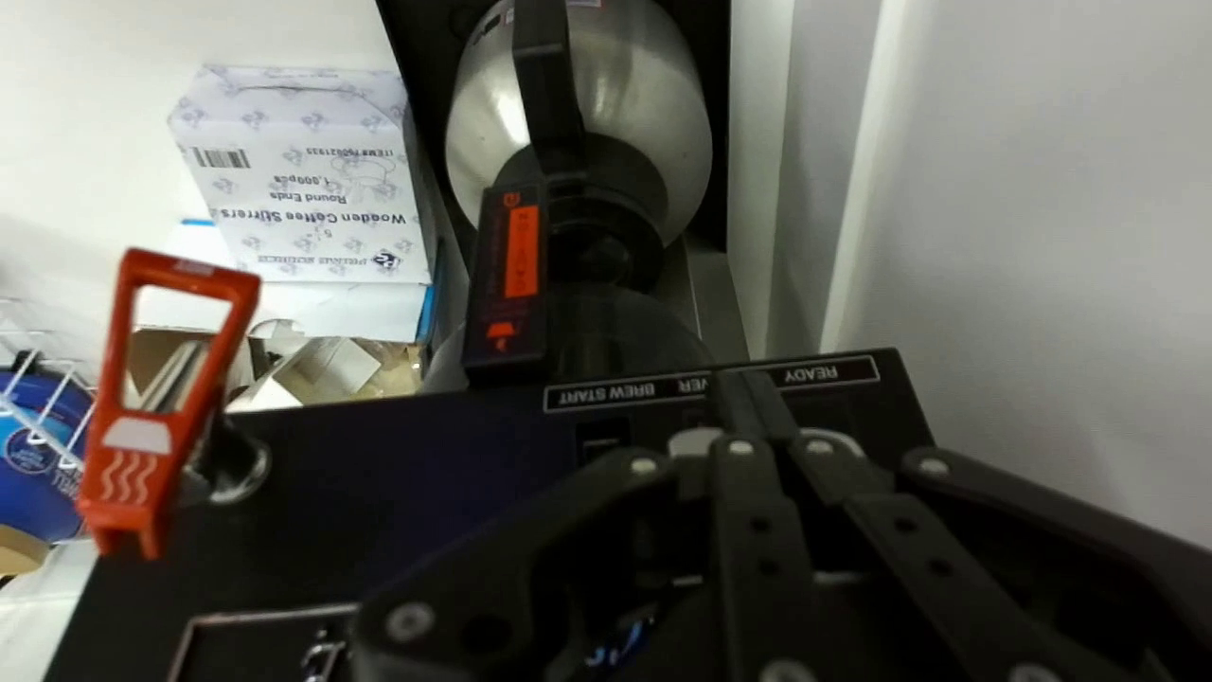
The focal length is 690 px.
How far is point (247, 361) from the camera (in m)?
0.682
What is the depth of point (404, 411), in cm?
19.7
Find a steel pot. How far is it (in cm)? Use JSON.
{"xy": [626, 85], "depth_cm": 38.8}
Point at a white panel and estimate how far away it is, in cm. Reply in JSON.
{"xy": [1023, 246], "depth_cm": 25.0}
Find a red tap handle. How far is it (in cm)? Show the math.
Pixel: (143, 463)
Opposite edges: (136, 547), (193, 262)
Span in pixels = √((193 − 136)² + (547 − 262)²) = 291 px
True span ≈ 6.3 cm
Depth = focal length × true span / span in pixels = 690 × 6.3 / 291 = 14.9 cm
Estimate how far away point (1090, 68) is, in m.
0.201
